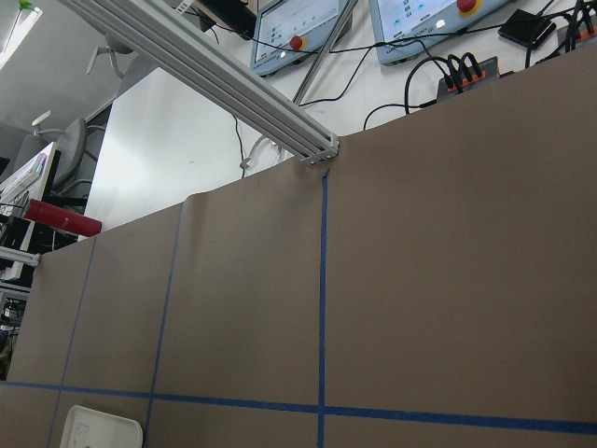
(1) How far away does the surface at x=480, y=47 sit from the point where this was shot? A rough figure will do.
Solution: around 69 centimetres
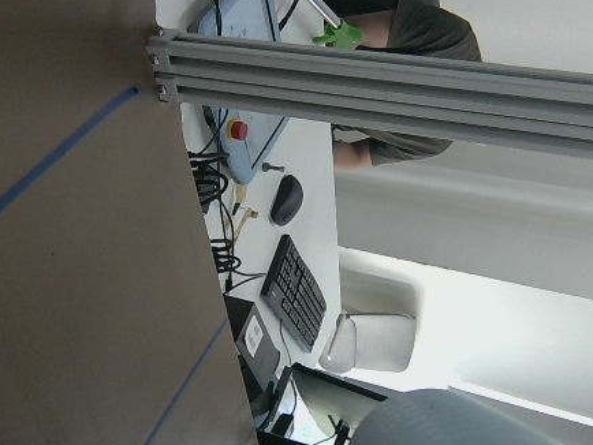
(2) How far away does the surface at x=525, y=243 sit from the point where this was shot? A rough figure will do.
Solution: around 242 centimetres
